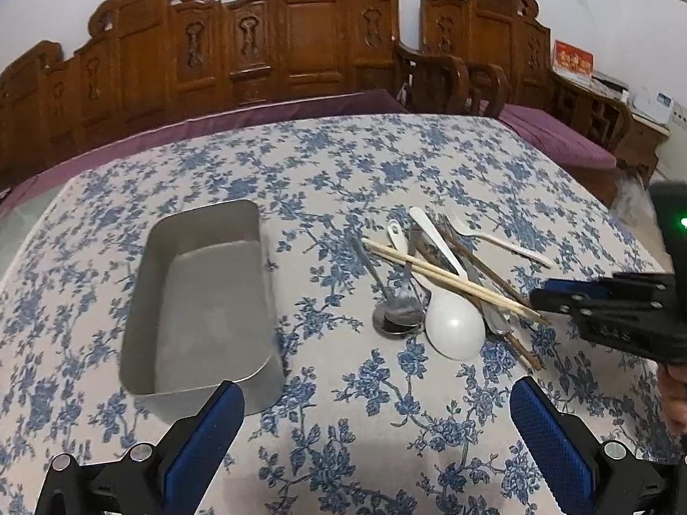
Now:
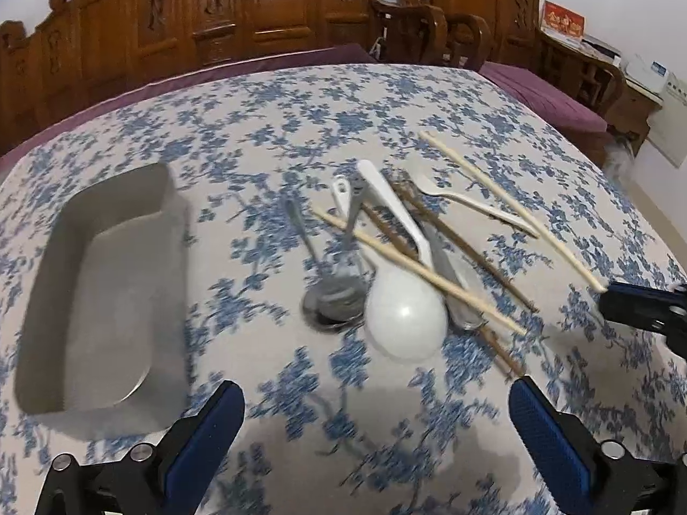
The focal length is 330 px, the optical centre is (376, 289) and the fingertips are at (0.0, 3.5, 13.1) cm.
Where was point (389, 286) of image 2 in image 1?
[441, 304]
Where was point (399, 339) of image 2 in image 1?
[450, 343]
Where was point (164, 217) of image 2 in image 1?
[248, 246]
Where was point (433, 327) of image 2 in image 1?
[475, 334]
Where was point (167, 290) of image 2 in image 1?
[266, 304]
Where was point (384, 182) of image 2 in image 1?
[430, 225]
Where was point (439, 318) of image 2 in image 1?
[479, 328]
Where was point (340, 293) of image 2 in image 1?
[404, 309]
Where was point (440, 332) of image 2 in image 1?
[480, 338]
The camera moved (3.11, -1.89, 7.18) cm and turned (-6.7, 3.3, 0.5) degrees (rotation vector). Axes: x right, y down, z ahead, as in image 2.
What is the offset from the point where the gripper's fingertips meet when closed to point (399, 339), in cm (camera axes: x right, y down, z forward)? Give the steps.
In image 1: (450, 343)
Lens distortion: small
With the camera's turn undone = (450, 343) rotated by (6.7, -3.3, -0.5) degrees = (430, 303)
Disparity in y = 303 - 339 = -36 px
Pixels from centre = 303 - 289 = 14 px
Depth = (focal length * move down - pixels from centre * move ahead) / disparity = (330 * (-1.89) - 14 * 7.18) / (-36) = (-623.7 - 100.52) / (-36) = -724.22 / (-36) = 20.1 cm
Right of the camera = (x - centre x) * depth / focal length = (399 - 376) * 20.1 / 330 = 1.4 cm
Down from the camera = (y - centre y) * depth / focal length = (339 - 289) * 20.1 / 330 = 3.0 cm
Offset = (right, down, depth) - fingertips = (1.4, 3.0, 20.1) - (0.0, 3.5, 13.1) = (1.4, -0.5, 7.0) cm
Between the fingers? no
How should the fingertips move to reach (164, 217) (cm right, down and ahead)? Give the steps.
In image 1: (248, 246)
Lens distortion: too large to triangulate
Depth by eye ≈ 19.5 cm
Right of the camera ≈ -15.1 cm
Down from the camera ≈ -5.1 cm
Offset = (right, down, depth) - fingertips = (-15.1, -5.1, 19.5) - (0.0, 3.5, 13.1) = (-15.1, -8.6, 6.4) cm
Between the fingers? no
